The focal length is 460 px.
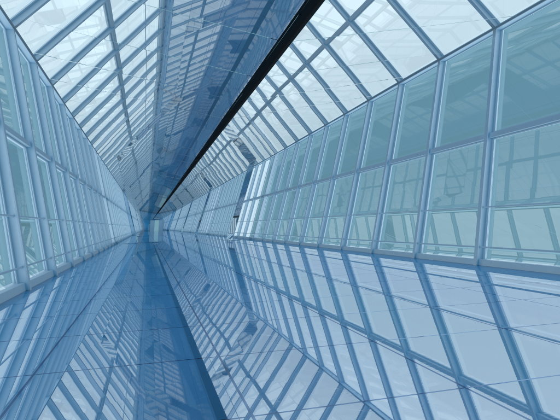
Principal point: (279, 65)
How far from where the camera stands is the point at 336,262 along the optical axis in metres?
9.01

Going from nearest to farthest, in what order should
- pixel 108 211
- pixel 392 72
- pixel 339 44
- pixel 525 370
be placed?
pixel 525 370
pixel 339 44
pixel 392 72
pixel 108 211

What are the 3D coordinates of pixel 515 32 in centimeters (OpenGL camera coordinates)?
(2616, 368, -5132)

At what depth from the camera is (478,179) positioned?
138ft

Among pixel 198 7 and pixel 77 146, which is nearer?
pixel 198 7

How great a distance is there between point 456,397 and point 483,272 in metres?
5.48

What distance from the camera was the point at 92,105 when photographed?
14.0 meters

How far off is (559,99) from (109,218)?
4659cm

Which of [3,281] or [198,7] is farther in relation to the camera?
[3,281]

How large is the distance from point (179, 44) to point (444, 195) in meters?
36.5

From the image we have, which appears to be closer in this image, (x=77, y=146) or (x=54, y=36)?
(x=54, y=36)

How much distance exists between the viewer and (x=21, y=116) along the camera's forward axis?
8525 mm

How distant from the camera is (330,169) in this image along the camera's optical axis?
1368 inches

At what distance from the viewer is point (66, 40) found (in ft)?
29.9

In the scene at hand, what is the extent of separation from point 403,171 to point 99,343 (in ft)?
121

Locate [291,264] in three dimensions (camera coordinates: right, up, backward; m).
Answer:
(0.21, -3.78, -8.79)

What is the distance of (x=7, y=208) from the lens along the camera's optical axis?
6.29 meters

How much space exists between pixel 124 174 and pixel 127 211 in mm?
9378

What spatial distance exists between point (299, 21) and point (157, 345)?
494cm

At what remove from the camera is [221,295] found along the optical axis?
5.17 m

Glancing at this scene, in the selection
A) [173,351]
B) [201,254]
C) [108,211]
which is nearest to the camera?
[173,351]

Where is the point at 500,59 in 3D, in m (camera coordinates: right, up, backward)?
(4.41, 0.12, -9.28)

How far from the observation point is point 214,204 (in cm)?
4305
